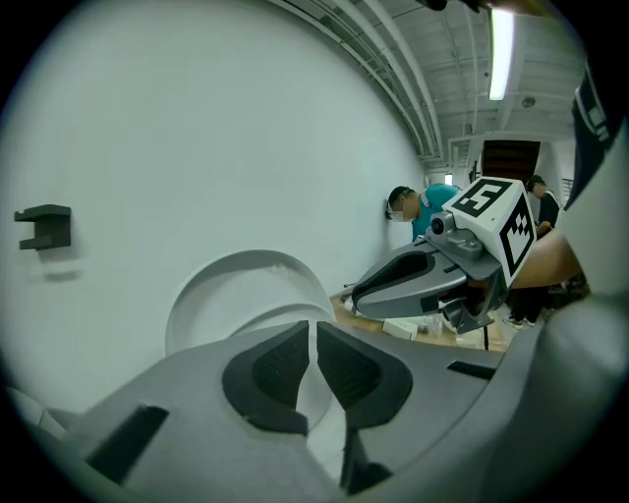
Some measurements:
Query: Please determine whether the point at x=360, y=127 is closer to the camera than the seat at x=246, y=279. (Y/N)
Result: N
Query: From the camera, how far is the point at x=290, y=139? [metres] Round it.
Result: Approx. 0.54 m
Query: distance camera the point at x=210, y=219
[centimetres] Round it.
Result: Approx. 39 cm
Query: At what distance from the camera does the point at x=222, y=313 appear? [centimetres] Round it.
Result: Approx. 21 cm
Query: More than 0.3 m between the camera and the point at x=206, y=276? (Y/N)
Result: N
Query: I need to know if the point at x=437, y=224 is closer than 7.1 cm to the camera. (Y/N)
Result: N
